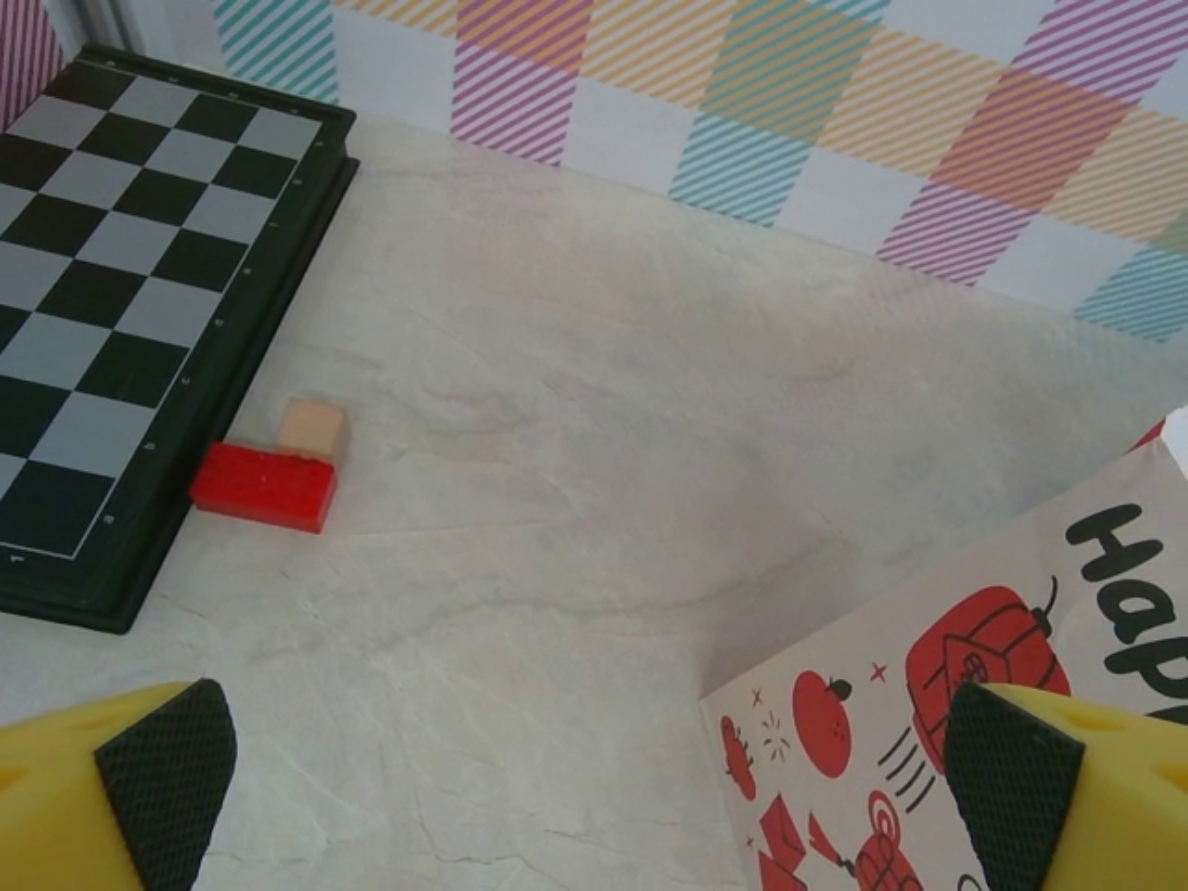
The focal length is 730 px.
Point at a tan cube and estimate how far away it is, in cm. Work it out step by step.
Location: (312, 427)
Endpoints: (280, 420), (345, 436)
Apparent span = sqrt((345 - 280)**2 + (436 - 420)**2) = 67 px
Real span ~ 3.3 cm
Depth = focal length * real span / apparent span = 730 * 3.3 / 67 = 36.0 cm
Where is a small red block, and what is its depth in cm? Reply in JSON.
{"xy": [266, 487], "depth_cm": 36.5}
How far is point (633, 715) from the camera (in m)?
0.363
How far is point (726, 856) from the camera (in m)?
0.338
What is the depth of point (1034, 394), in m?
0.543
